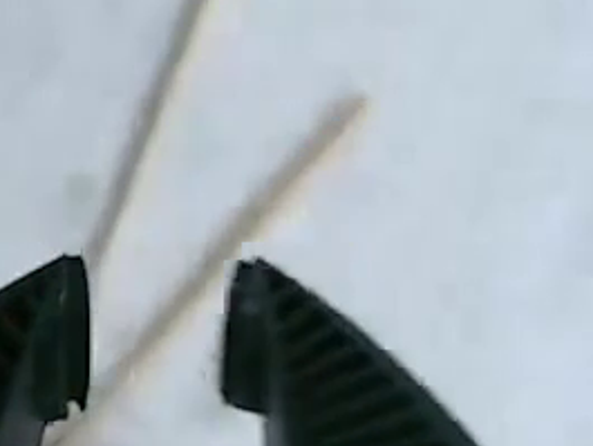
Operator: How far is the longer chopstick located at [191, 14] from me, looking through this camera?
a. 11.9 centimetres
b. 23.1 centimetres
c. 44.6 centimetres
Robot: b
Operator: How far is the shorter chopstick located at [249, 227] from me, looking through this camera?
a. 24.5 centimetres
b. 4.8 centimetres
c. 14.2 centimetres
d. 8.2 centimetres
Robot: a
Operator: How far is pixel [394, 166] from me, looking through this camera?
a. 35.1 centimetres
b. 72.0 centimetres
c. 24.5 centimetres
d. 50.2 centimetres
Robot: c
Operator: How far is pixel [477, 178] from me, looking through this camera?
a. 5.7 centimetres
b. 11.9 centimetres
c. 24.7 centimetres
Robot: c
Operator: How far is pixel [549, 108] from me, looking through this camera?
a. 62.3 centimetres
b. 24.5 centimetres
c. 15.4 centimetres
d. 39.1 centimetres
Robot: b
